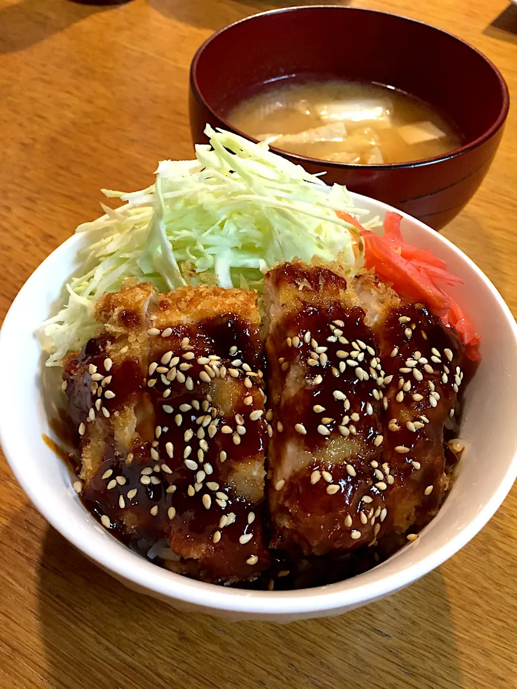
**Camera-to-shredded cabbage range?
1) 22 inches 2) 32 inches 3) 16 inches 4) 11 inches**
4

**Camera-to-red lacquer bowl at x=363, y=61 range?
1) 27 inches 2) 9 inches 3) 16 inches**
3

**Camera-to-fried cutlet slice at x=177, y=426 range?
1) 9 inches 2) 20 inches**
1

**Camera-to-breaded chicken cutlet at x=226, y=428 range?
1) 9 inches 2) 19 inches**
1

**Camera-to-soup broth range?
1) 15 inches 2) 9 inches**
1

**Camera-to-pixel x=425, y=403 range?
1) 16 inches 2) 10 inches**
2

